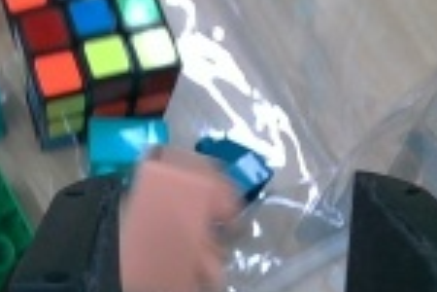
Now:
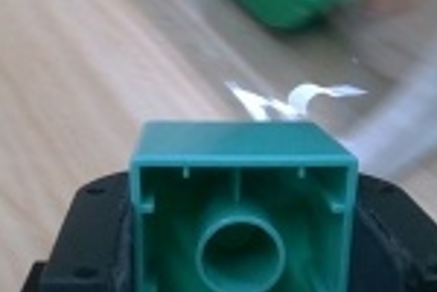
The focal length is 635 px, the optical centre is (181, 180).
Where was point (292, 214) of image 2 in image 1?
out of view
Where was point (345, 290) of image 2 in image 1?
on the gripper
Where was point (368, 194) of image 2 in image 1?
on the gripper
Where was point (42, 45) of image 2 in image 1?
out of view
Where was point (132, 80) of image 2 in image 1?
out of view
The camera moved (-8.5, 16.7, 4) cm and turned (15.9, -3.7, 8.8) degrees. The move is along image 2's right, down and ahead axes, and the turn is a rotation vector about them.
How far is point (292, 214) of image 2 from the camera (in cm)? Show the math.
Same point in image 1: out of view, so can't triangulate
Depth by eye ≈ 9.4 cm
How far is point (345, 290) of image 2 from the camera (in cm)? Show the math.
Same point in image 1: it moves with the camera, so can't triangulate
Depth by eye ≈ 8.8 cm
